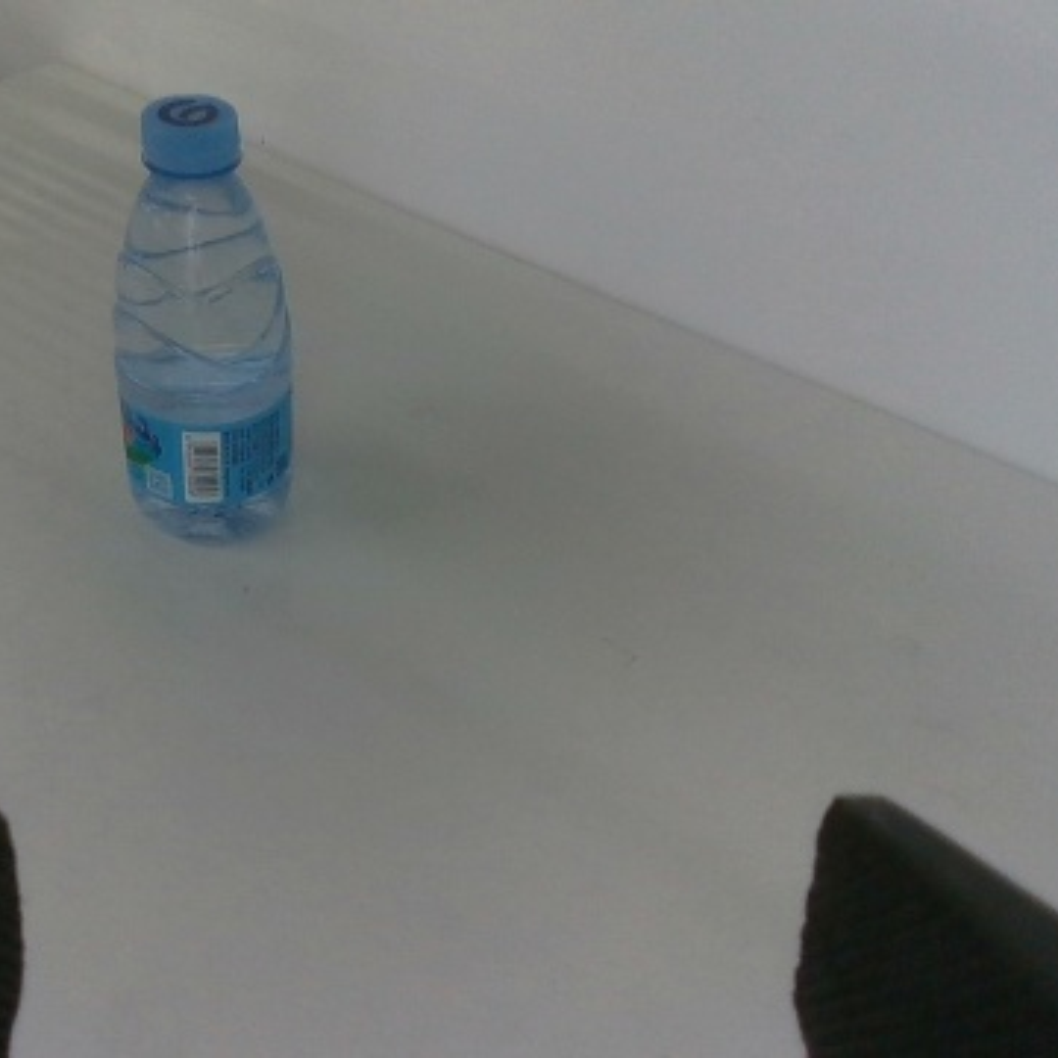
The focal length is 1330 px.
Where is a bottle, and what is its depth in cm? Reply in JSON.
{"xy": [201, 324], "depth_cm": 45.6}
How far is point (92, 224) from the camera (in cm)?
71.0
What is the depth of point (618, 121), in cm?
63.1
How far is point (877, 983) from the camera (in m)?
0.10
